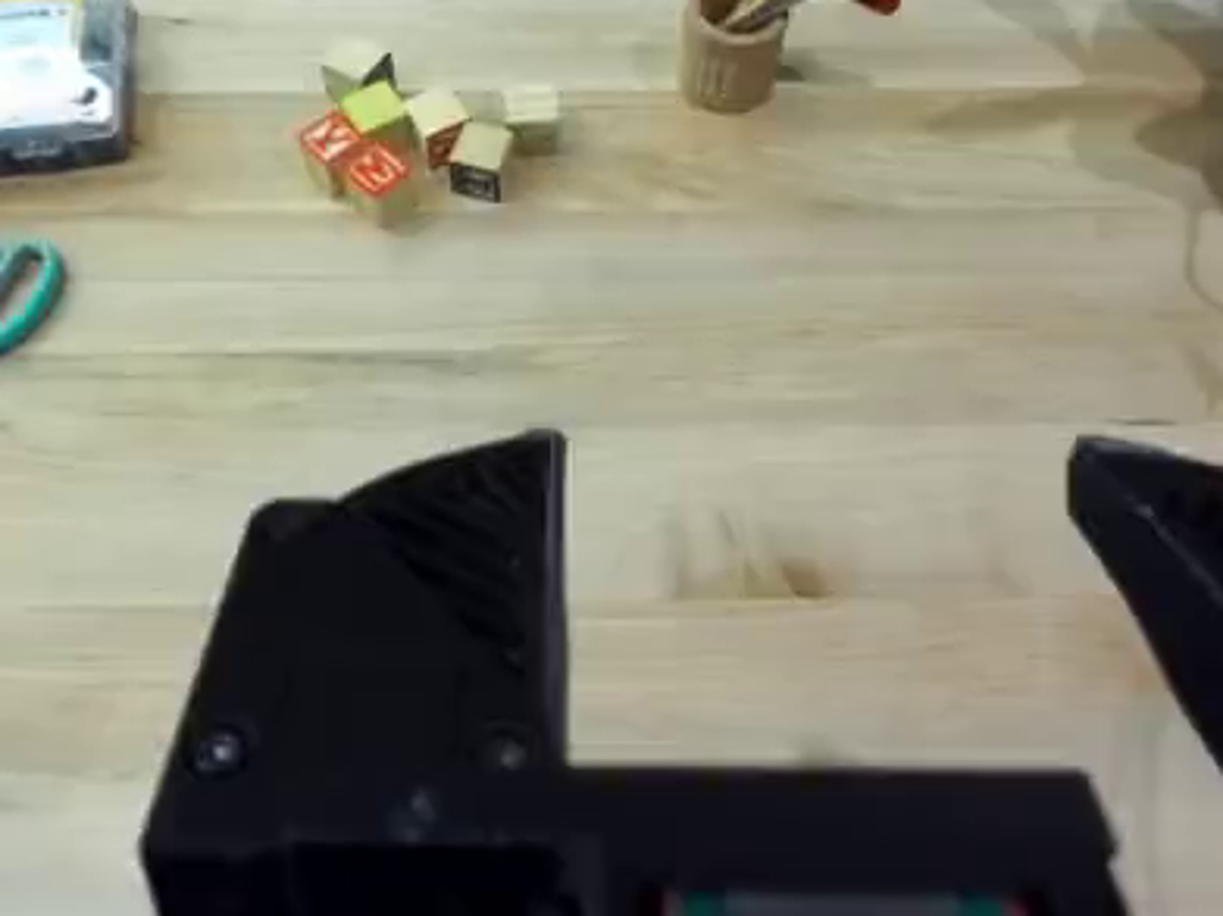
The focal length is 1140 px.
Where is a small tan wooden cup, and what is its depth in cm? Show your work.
Location: (724, 57)
Edges: (683, 42), (783, 42)
Size in pixels = 783 − 683 = 100 px
Real size ≈ 5.7 cm
Distance from the camera = focal length × real size / size in pixels = 1140 × 5.7 / 100 = 65.0 cm
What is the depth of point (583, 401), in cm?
59.1
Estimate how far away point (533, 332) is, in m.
0.61
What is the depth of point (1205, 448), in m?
0.58
